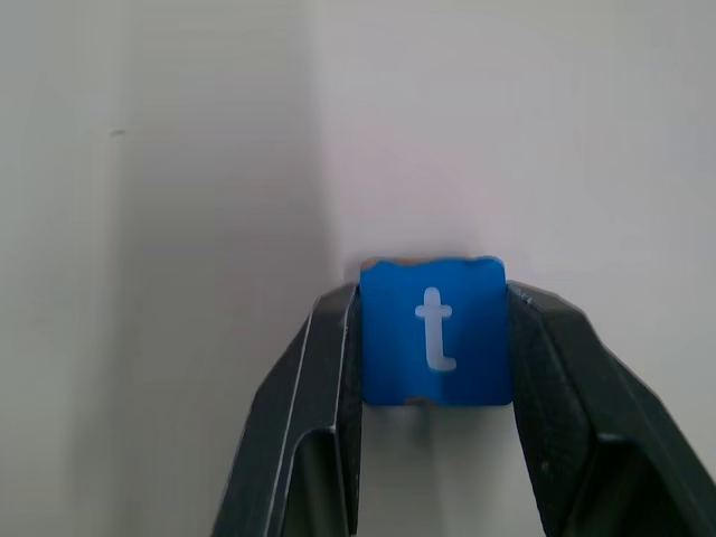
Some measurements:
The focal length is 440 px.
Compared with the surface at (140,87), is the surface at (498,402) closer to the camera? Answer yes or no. Yes.
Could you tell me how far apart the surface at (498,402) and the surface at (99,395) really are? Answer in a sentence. The vector from the surface at (498,402) to the surface at (99,395) has a length of 87 millimeters.
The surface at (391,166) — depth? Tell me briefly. The depth of the surface at (391,166) is 112 millimeters.
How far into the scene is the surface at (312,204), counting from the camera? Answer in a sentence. Relative to the camera, the surface at (312,204) sits at a depth of 111 millimeters.
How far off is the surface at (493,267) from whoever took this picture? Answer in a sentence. Relative to the camera, the surface at (493,267) sits at a depth of 96 millimeters.
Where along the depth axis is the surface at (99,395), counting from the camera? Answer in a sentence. From the lens, the surface at (99,395) is about 98 millimeters away.
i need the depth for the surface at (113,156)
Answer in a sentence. The camera sees the surface at (113,156) at a depth of 115 millimeters.
